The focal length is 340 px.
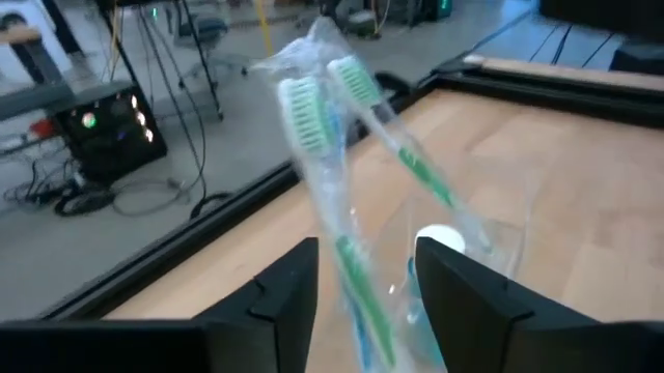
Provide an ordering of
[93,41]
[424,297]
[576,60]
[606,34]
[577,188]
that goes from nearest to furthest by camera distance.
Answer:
1. [424,297]
2. [606,34]
3. [577,188]
4. [576,60]
5. [93,41]

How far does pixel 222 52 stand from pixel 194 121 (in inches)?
62.94

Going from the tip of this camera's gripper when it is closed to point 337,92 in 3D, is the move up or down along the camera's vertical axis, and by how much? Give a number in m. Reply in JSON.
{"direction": "up", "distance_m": 0.069}

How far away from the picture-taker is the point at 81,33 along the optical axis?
371.8 cm

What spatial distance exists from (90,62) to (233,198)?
3819 millimetres

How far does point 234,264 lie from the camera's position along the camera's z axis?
27.9 centimetres

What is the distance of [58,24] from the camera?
3.453m

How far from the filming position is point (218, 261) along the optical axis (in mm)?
283

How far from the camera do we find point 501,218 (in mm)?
291

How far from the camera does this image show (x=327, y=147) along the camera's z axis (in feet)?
0.436

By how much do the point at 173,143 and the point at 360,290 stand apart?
244.1cm

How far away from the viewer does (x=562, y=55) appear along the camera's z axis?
2.800m

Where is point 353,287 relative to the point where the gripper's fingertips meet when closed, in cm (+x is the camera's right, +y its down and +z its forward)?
(-0.2, 2.3, 3.6)

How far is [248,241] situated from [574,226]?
27.6cm

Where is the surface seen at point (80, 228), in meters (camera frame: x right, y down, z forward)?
(-1.269, 0.193, 1.660)

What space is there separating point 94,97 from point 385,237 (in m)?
2.145

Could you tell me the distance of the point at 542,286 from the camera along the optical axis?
0.235 metres

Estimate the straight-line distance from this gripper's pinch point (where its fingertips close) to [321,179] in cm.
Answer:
4.1

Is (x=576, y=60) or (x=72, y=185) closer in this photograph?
(x=72, y=185)

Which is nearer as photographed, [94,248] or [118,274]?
[118,274]

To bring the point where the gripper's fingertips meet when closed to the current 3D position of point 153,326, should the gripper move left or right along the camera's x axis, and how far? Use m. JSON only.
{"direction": "left", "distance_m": 0.030}

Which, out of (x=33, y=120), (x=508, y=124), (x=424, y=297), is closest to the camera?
(x=424, y=297)

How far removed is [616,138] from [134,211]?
75.40 inches

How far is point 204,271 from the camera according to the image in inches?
10.84

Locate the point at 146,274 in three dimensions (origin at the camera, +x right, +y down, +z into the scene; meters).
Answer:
(-0.150, 0.067, 0.266)

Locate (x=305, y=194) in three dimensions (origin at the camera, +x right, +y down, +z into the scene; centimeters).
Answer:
(-3.0, 0.5, 34.5)

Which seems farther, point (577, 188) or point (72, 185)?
point (72, 185)
